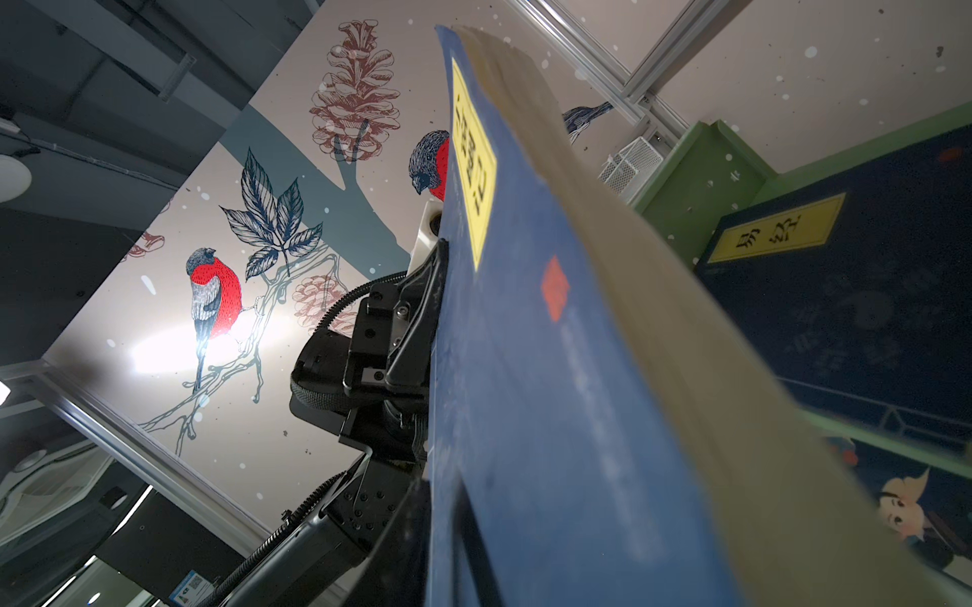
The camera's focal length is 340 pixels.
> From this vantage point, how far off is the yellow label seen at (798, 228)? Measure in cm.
20.8 cm from the camera.
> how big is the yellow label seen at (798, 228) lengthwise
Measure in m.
I make the yellow label seen at (798, 228) about 0.085 m.
